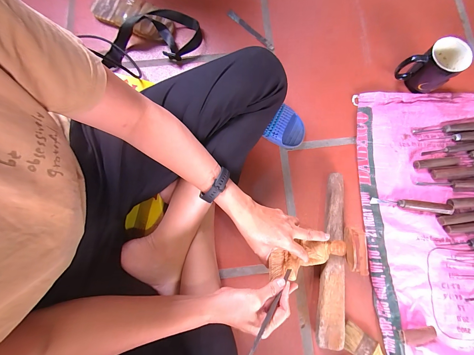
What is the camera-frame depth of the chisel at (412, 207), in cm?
48.8
